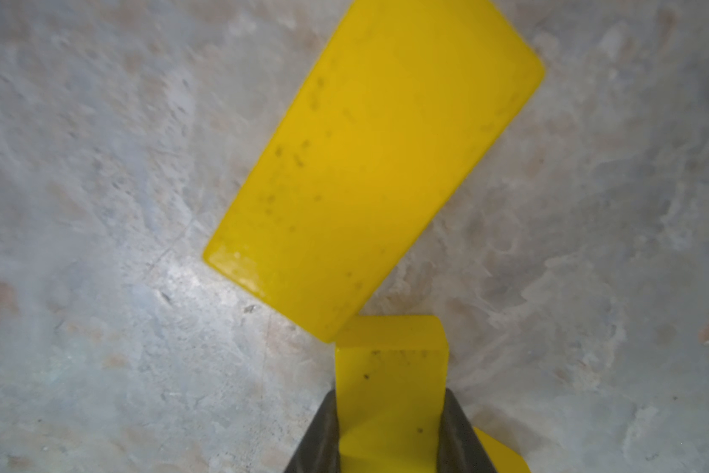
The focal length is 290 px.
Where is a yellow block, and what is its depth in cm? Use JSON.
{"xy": [391, 349], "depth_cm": 7.6}
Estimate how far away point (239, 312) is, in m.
0.085
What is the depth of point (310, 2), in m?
0.063
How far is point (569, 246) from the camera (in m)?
0.086
